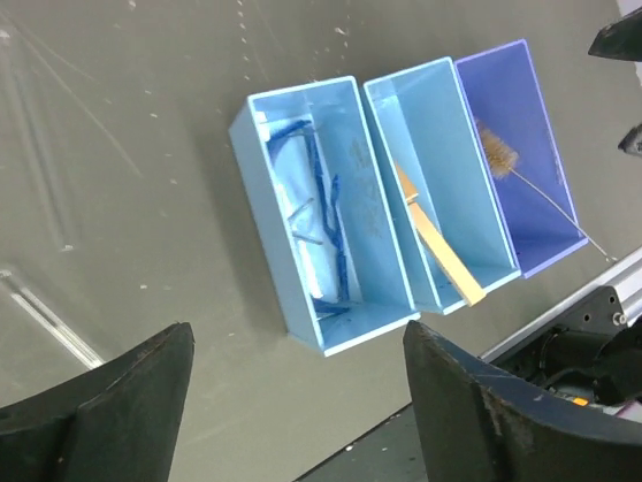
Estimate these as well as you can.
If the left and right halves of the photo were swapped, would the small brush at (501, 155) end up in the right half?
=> no
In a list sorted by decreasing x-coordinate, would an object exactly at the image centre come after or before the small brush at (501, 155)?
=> after
